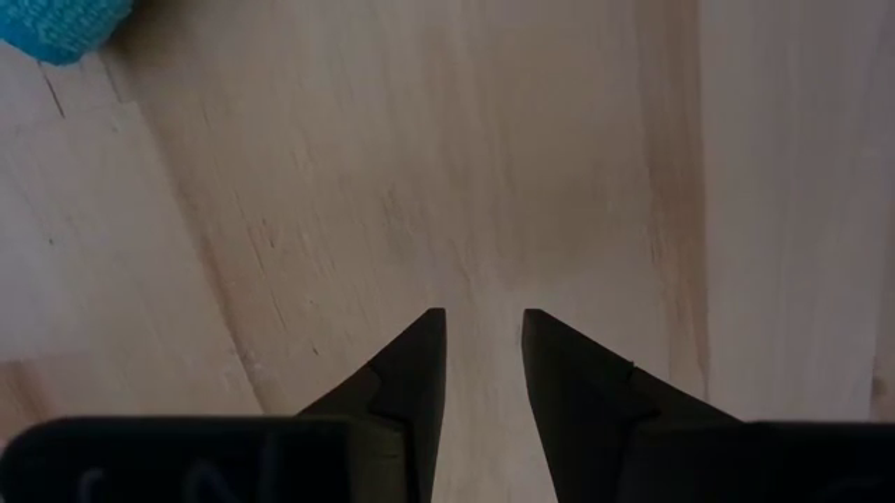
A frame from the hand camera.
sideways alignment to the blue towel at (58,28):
3.5 inches to the left.
